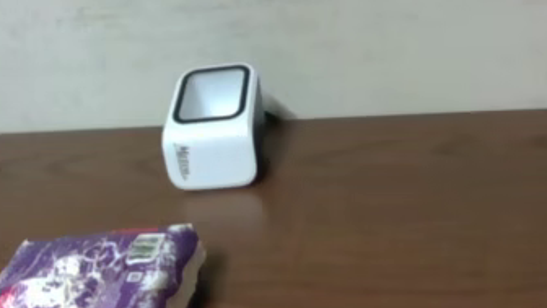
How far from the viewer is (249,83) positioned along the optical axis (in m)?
0.534

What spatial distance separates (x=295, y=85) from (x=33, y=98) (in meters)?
0.359

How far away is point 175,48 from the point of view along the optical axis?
0.641 metres

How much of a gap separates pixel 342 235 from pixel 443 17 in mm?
272

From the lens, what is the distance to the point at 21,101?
2.416ft

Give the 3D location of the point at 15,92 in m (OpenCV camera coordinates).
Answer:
(-0.341, -0.081, 0.731)

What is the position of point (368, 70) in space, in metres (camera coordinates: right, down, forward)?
(0.108, -0.092, 0.594)

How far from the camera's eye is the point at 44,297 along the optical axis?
12.15 inches

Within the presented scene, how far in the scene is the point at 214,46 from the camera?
2.058 feet

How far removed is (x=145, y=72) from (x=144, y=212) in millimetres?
226

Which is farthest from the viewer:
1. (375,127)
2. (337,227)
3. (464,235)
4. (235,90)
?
(375,127)

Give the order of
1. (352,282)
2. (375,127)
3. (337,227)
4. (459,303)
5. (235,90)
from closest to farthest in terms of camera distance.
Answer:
(459,303) < (352,282) < (337,227) < (235,90) < (375,127)

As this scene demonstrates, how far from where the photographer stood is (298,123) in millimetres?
636

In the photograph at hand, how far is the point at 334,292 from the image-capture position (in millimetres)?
358

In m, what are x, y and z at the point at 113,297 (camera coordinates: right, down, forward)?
(-0.091, 0.082, 0.303)

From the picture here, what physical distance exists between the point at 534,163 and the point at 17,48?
0.621 metres

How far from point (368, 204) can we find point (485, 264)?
0.121 meters

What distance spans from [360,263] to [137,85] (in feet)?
1.344

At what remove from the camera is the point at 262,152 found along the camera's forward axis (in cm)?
57.7

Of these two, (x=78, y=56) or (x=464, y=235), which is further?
(x=78, y=56)

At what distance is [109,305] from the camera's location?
0.977ft

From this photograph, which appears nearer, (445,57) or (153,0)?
(445,57)

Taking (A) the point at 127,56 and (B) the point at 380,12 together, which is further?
(A) the point at 127,56
